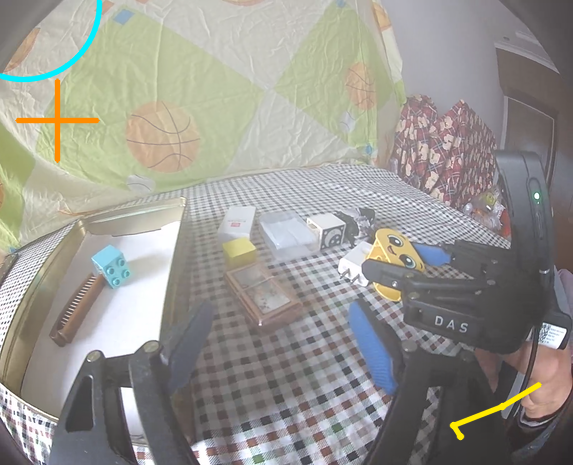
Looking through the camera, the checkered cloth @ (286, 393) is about 0.12 meters away.
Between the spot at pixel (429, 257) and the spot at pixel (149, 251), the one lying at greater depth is the spot at pixel (149, 251).
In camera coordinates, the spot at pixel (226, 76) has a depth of 0.34 meters.
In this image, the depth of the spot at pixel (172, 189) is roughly 0.44 meters.
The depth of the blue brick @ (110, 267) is 0.18 meters.
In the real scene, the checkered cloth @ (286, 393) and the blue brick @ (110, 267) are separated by 0.21 meters, point to point.
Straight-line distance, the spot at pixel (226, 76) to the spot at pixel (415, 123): 0.69 meters.
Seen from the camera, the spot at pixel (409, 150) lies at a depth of 0.65 meters.
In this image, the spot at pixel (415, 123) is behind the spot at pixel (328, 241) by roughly 0.36 meters.
